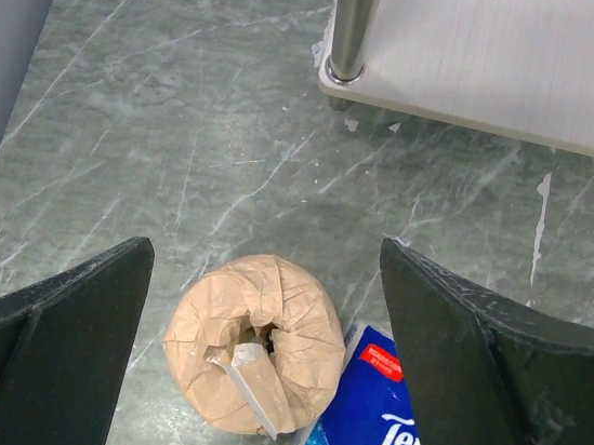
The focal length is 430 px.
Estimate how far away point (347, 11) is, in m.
0.24
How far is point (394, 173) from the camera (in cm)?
37.9
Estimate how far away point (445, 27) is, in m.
0.33
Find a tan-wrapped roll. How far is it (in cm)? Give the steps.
Pixel: (259, 291)
Edges: (216, 270), (299, 428)
Size in pixels = sqrt((299 - 216)^2 + (428 - 270)^2) = 178 px
Real size ≈ 10.2 cm
Distance = focal length * real size / size in pixels = 430 * 10.2 / 178 = 24.6 cm
